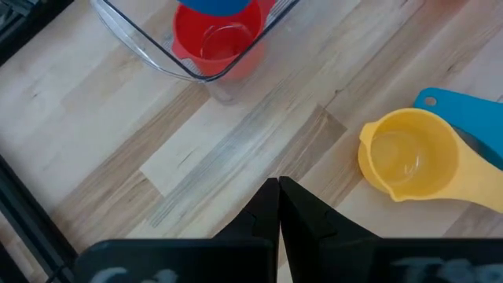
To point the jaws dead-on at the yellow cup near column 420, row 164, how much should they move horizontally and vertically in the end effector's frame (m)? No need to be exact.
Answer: Move the gripper 0.15 m to the right and 0.05 m down.
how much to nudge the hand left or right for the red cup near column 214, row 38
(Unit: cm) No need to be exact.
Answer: Roughly 6 cm to the left.
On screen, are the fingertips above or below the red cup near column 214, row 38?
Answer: In the picture, the fingertips are below the red cup near column 214, row 38.
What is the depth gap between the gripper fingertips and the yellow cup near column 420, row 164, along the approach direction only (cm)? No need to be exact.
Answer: About 13 cm, forward only.
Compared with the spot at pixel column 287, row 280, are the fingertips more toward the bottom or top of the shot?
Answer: The fingertips are closer to the top edge than the spot at pixel column 287, row 280.
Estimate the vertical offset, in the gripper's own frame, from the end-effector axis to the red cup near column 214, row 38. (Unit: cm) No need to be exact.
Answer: The gripper's vertical error to the red cup near column 214, row 38, expressed in its own frame, is 7 cm up.
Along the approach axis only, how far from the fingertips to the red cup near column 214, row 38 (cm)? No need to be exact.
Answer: 22 cm or so.
